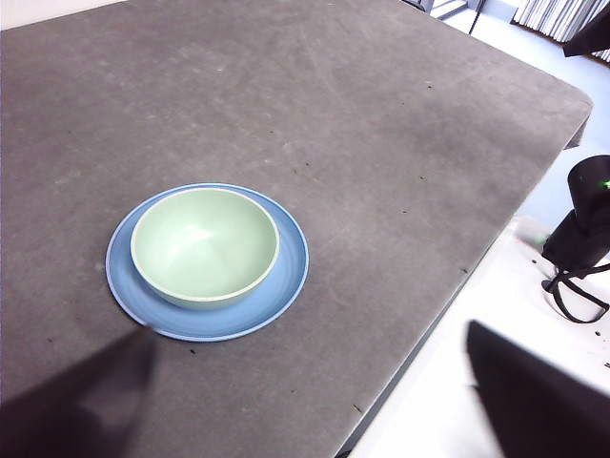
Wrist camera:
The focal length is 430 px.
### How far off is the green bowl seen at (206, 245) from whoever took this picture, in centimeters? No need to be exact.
It's about 48 centimeters away.

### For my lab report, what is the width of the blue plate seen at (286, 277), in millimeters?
The blue plate seen at (286, 277): about 208 millimeters.

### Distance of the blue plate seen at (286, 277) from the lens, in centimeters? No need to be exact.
Maybe 46 centimeters.

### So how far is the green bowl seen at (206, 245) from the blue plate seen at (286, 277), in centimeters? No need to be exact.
Approximately 10 centimeters.

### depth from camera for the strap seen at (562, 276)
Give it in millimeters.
The depth is 518 millimeters.

